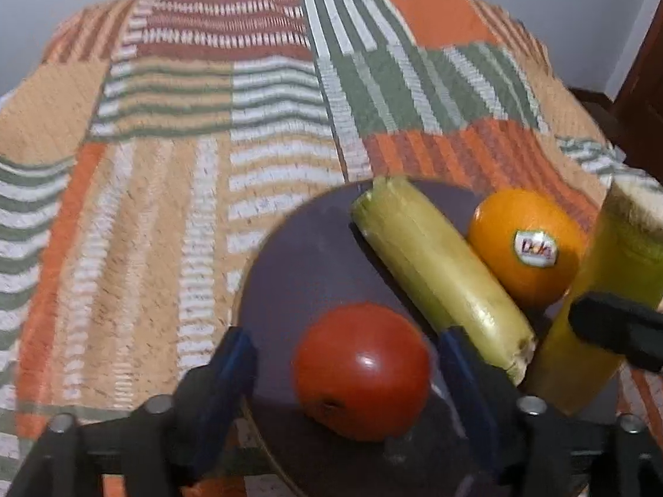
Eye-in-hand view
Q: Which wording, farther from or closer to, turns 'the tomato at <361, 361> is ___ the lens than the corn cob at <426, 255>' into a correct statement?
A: closer to
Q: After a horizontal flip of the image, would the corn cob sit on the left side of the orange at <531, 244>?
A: no
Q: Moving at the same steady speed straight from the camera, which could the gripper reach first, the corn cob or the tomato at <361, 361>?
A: the tomato
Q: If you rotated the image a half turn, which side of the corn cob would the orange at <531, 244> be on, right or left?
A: left
